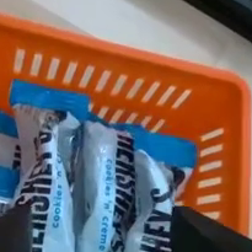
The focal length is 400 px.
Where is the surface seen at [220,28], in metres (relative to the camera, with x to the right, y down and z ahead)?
(0.055, -0.057, 0.250)

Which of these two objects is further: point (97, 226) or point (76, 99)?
point (76, 99)

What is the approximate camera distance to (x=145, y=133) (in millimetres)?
176

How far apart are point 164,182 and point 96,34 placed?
10.0 centimetres

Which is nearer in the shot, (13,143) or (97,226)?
(97,226)

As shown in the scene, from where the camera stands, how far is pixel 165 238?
0.152 metres

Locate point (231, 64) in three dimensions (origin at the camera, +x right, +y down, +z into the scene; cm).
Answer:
(6.0, -3.5, 24.5)

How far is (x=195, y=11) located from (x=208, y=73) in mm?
96

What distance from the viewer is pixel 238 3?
23.7cm

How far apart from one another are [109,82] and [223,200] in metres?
0.065

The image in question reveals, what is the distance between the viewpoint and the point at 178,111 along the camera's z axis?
183 mm

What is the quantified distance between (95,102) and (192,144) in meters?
0.047

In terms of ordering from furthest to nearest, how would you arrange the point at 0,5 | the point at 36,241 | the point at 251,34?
the point at 251,34 > the point at 0,5 > the point at 36,241

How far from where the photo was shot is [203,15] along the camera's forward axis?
0.818 feet

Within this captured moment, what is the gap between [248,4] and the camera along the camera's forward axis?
23.8cm

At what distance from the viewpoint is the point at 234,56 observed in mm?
247

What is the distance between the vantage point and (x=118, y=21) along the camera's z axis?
22.9 centimetres

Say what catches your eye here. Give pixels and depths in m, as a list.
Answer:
- orange basket (215, 113): 0.175 m
